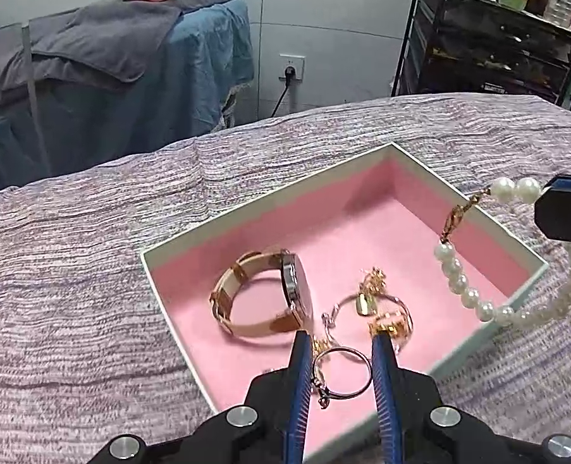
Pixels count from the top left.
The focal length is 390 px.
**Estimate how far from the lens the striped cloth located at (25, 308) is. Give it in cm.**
Somewhere near 24.3 cm.

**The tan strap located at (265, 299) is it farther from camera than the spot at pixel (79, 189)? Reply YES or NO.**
NO

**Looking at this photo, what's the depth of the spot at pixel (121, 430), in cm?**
Its depth is about 18.9 cm.

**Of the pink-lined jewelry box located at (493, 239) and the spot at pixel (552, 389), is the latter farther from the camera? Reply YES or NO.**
NO

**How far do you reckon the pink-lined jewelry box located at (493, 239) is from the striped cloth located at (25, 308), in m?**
That's roughly 0.337 m.

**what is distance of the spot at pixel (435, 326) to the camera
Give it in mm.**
Somewhere near 227 mm.

